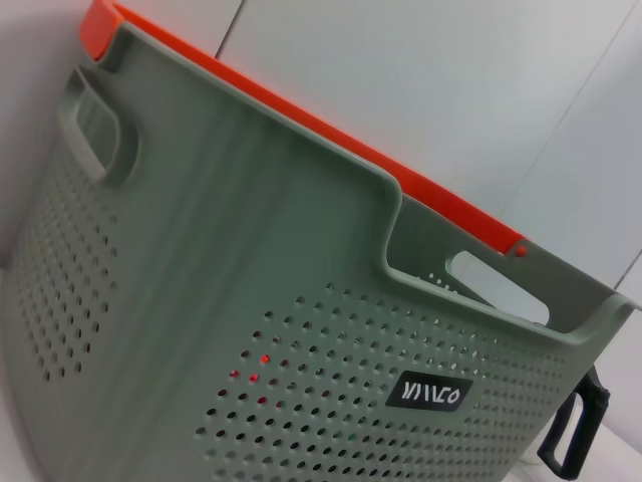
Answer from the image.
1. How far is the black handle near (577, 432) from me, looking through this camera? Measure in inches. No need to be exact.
22 inches
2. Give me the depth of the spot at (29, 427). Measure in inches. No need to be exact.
12 inches
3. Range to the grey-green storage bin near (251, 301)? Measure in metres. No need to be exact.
0.24 metres
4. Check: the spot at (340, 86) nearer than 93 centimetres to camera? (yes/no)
yes
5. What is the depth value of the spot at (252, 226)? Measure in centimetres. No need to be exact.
23 centimetres
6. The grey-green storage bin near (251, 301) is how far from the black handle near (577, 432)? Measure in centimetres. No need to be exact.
44 centimetres
